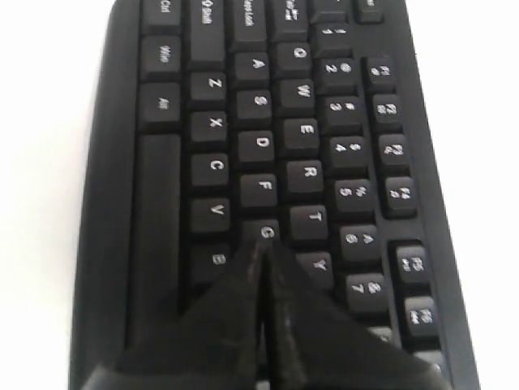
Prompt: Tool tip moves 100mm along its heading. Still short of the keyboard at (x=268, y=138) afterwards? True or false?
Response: false

